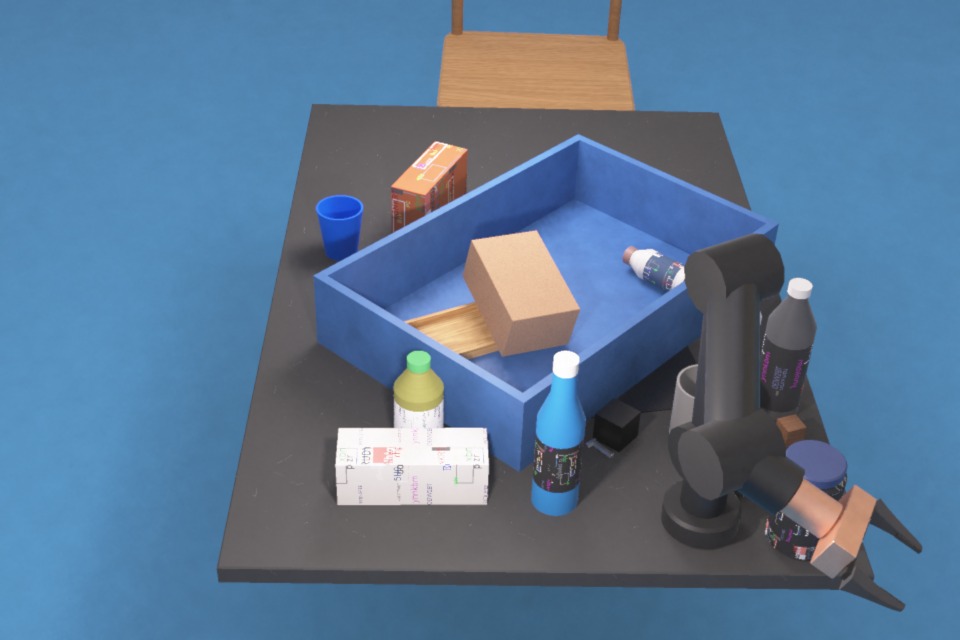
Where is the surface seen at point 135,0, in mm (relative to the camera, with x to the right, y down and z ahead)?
(-1171, -1086, 4386)

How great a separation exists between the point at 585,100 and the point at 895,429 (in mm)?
977

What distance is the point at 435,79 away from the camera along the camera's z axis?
3969mm

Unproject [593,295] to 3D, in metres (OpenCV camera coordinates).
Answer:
(0.178, -0.039, 2.029)

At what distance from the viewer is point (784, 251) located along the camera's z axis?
3.25 metres

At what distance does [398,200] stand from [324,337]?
1.011ft

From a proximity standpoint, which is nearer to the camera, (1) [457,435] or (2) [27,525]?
(1) [457,435]

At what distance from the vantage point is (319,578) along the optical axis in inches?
61.82

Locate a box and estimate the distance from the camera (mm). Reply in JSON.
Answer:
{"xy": [412, 466], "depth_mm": 1611}

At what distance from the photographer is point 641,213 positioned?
2166mm

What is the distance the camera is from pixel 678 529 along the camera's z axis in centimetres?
159.8

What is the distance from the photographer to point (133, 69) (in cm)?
396.6

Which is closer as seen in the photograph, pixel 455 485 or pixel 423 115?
pixel 455 485

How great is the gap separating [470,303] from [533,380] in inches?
7.41

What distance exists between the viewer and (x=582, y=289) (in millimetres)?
2041

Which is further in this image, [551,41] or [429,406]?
[551,41]

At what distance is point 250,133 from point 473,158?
1.46 metres

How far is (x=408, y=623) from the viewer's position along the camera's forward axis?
226.1 cm
